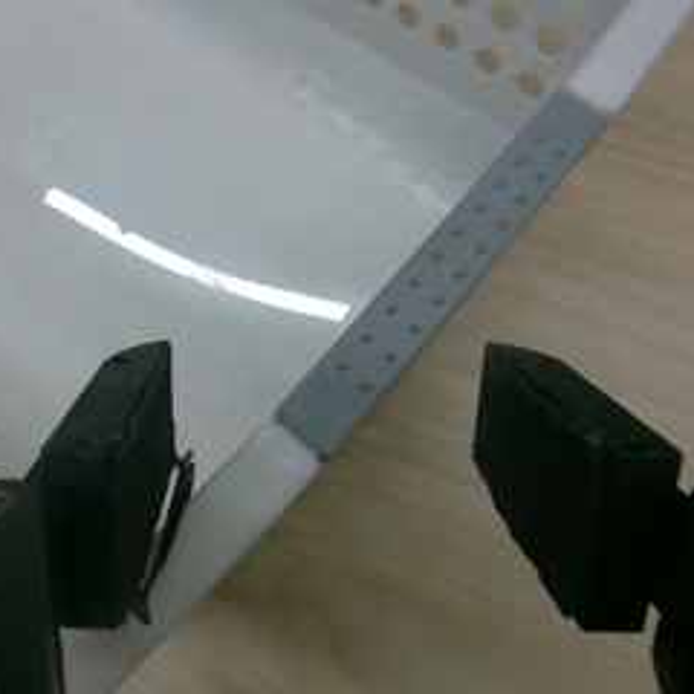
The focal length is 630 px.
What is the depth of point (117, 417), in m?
0.077
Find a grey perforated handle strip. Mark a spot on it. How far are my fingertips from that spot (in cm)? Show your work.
Where the fingertips would meet: pixel (320, 383), depth: about 11.2 cm
Grey perforated handle strip: pixel (336, 394), depth: about 10.6 cm
Forward = object depth - fingertip depth = 10.6 - 11.2 = -0.6 cm
Right of the fingertips: about 0.2 cm
Down from the fingertips: about 0.2 cm
Straight-line distance = sqrt(forward^2 + right^2 + down^2) = sqrt((-0.6)^2 + 0.2^2 + 0.2^2) = 0.7 cm
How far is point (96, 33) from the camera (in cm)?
24.0
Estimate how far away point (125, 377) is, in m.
0.087
